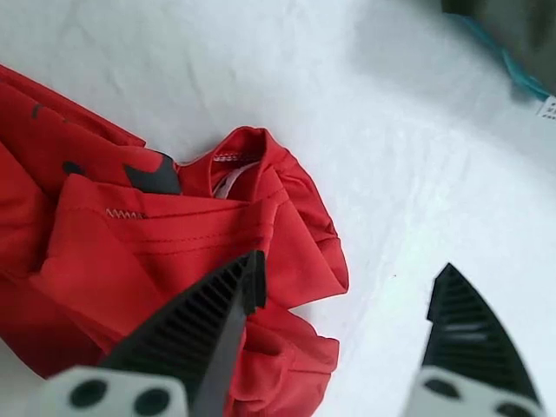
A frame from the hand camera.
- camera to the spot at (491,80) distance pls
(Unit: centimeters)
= 19
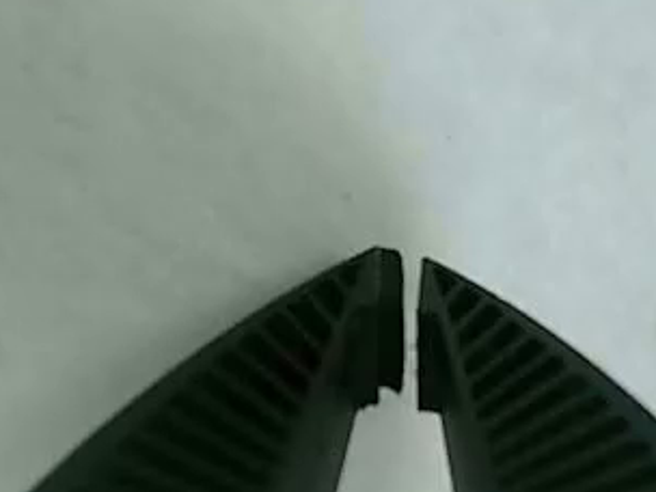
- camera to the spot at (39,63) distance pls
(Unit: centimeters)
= 12
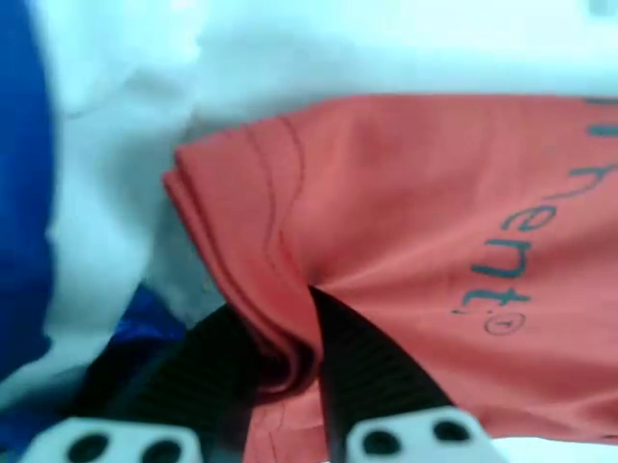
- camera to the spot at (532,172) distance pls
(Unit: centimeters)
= 11
